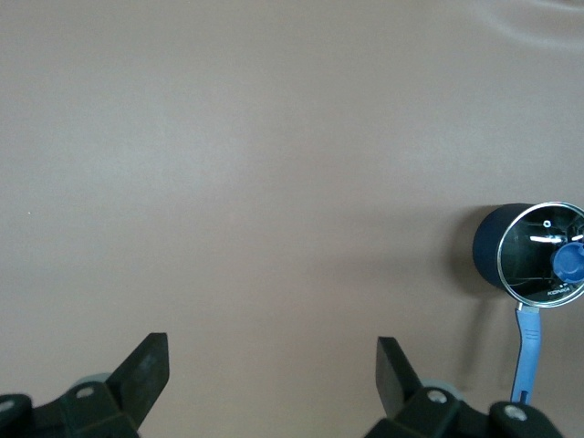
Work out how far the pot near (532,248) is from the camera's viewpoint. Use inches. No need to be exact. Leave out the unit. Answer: 24
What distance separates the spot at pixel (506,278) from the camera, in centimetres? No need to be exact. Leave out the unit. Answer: 60
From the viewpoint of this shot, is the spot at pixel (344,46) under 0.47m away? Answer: No
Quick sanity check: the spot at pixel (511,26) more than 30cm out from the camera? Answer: Yes
